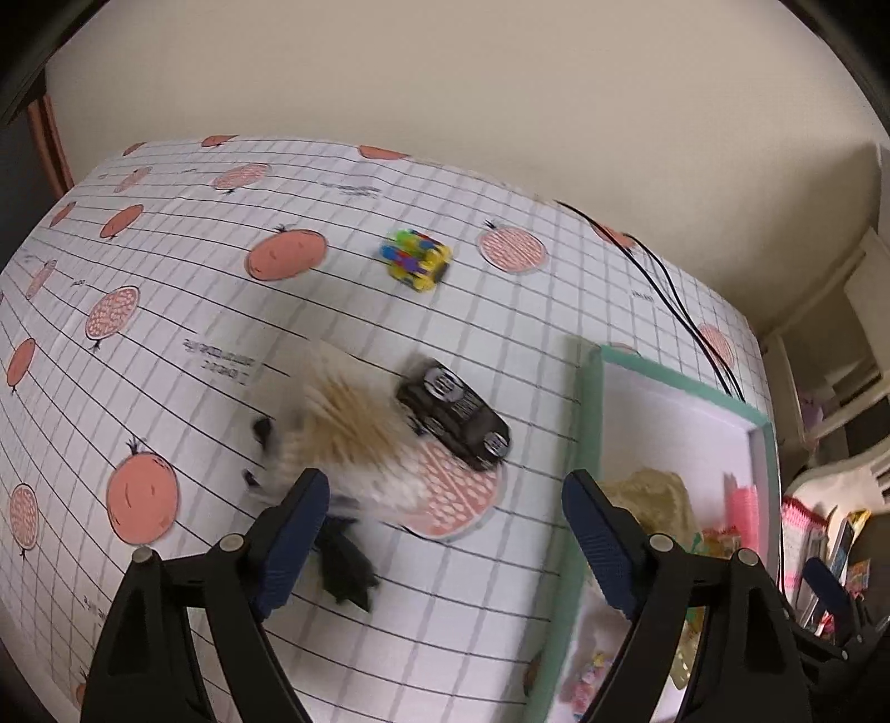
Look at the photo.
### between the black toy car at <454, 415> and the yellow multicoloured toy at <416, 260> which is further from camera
The yellow multicoloured toy is further.

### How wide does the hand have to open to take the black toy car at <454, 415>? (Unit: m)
Somewhere near 0.034 m.

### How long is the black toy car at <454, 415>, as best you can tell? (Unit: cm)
7.3 cm end to end.

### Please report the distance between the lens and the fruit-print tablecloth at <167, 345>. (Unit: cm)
19.2 cm, roughly.

